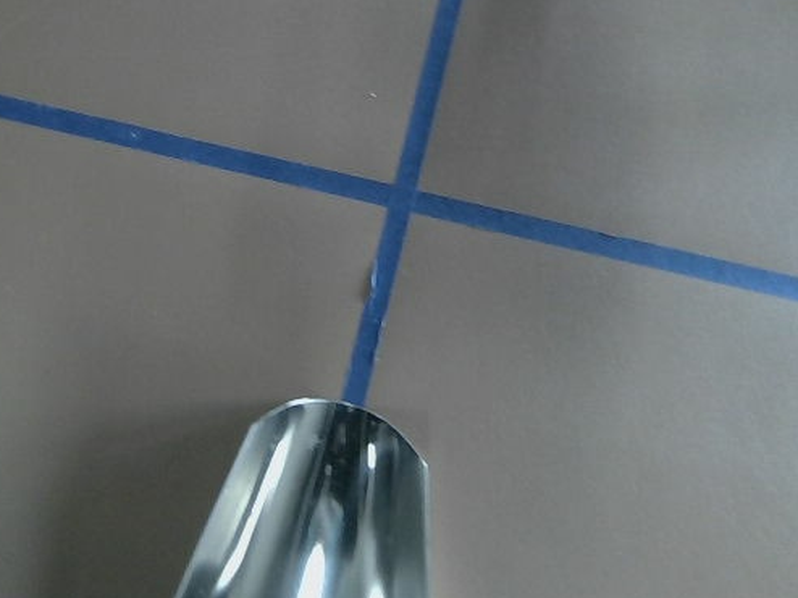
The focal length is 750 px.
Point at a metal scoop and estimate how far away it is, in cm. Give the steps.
Pixel: (314, 539)
Endpoints: (210, 515), (425, 515)
Apparent size = 425 − 210 = 215 px
Actual size ≈ 8.3 cm
Distance from the camera = focal length × actual size / apparent size = 750 × 8.3 / 215 = 29.0 cm
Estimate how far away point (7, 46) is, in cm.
32.5
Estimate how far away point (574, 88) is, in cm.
32.3
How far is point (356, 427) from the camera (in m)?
0.297
